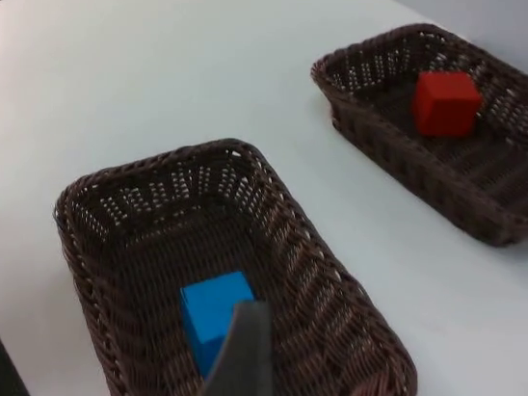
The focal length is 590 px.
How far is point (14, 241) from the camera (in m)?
0.55
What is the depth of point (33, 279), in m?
0.52
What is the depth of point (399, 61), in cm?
69.1
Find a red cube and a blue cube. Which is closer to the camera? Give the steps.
Red cube: at (447, 99), depth ≈ 59.1 cm
Blue cube: at (210, 300), depth ≈ 42.9 cm
Compare the depths: 42.9 < 59.1
Closer to the camera: blue cube
